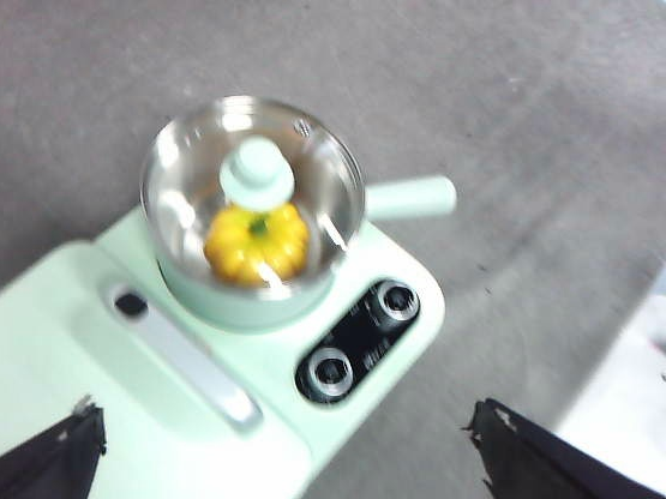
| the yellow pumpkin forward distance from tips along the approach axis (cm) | 28.1 |
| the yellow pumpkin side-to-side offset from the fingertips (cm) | 3.2 left |
